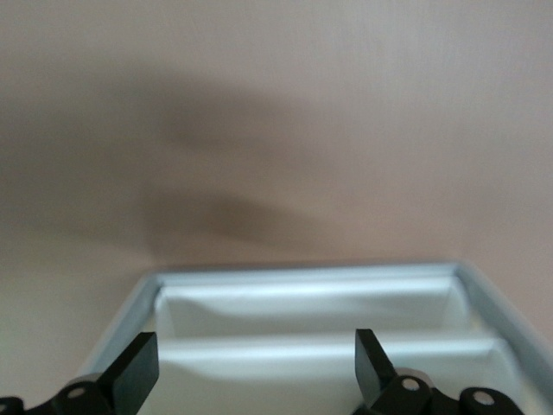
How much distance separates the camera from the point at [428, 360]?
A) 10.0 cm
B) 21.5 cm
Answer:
B) 21.5 cm
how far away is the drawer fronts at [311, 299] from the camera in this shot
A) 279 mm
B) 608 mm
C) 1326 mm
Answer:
A) 279 mm
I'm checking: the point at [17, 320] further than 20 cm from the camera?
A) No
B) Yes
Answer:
B) Yes
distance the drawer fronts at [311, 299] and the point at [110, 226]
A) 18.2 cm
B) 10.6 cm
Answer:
A) 18.2 cm
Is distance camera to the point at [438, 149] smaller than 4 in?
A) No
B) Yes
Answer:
A) No
